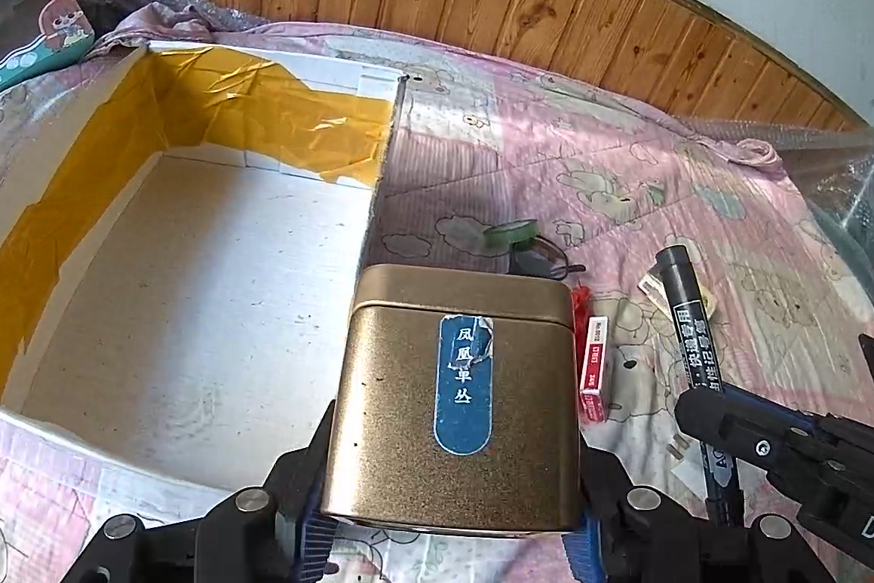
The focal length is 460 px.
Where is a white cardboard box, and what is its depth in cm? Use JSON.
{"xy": [184, 262], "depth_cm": 30.8}
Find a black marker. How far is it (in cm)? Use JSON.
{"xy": [700, 338], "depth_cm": 15.5}
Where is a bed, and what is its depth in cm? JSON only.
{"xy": [636, 172], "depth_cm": 56.7}
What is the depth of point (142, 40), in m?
0.429
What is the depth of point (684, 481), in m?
0.295
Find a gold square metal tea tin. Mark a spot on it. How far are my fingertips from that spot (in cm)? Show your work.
Where the fingertips would meet: at (446, 411), depth ≈ 13.1 cm
Gold square metal tea tin: at (455, 398), depth ≈ 8.0 cm
Ahead = object depth - fingertip depth = 8.0 - 13.1 = -5.1 cm
Right of the fingertips ≈ 0.2 cm
Down from the fingertips ≈ -1.6 cm
Total distance = √(ahead² + right² + down²) = √((-5.1)² + 0.2² + (-1.6)²) = 5.3 cm
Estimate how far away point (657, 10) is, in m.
0.565
